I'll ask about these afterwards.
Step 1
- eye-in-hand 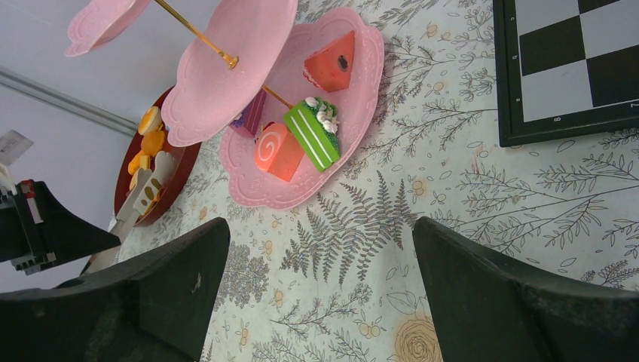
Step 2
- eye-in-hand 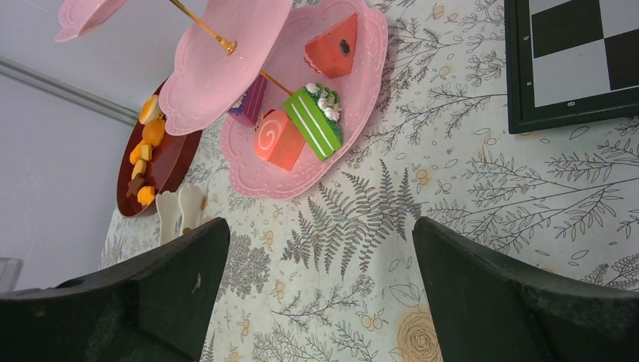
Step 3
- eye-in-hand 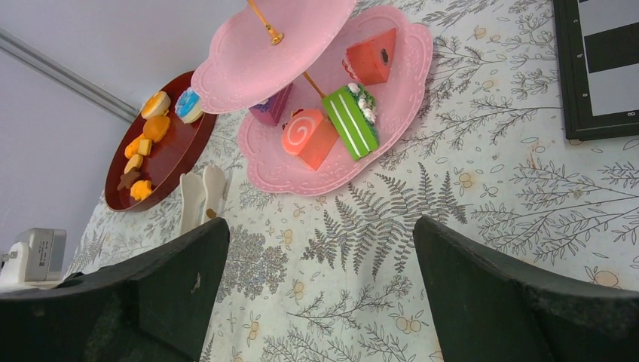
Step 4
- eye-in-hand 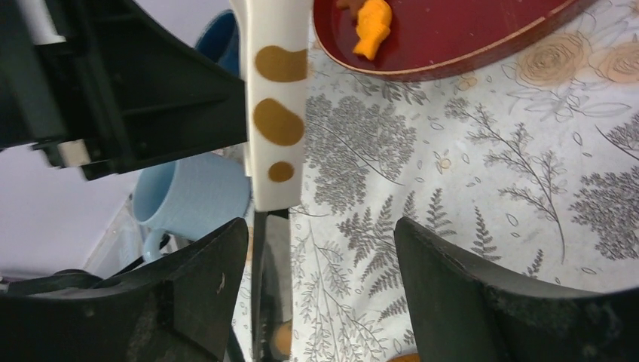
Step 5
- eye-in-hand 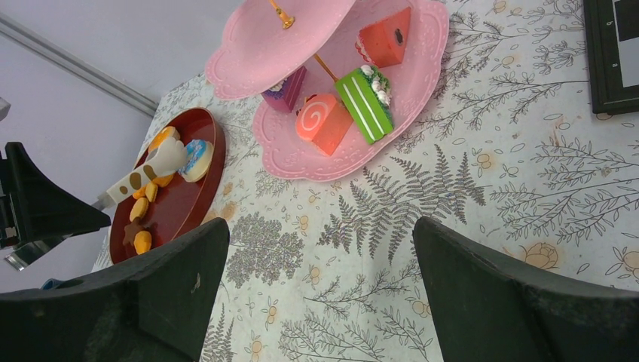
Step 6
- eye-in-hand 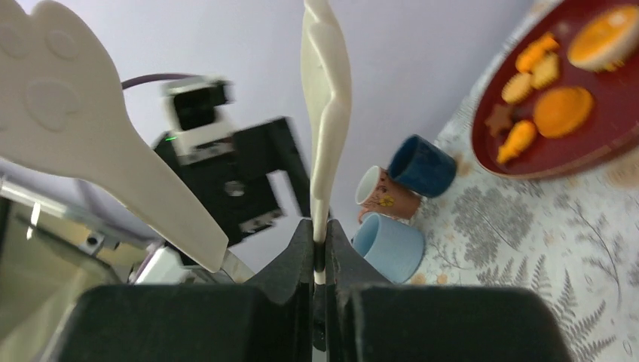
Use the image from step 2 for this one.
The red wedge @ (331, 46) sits 0.335m from the camera.
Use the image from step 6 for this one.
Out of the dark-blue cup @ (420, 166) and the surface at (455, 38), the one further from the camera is the surface at (455, 38).
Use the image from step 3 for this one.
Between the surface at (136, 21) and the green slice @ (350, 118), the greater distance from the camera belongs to the surface at (136, 21).
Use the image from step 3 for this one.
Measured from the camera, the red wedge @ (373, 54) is 0.335m away.
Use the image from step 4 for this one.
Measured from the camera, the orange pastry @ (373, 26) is 0.297m away.
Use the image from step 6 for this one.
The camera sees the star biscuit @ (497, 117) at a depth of 0.480m.
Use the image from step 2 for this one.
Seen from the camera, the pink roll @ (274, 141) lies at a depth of 0.344m.
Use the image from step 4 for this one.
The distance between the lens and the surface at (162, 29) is 0.140m.
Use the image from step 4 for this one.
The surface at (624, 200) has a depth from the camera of 0.167m.
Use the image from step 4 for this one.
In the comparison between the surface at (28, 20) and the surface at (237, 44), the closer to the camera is the surface at (28, 20).
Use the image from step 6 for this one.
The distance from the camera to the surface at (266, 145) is 0.322m.
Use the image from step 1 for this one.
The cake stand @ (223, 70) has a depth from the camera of 0.341m.
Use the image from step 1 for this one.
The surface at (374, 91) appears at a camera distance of 0.318m.
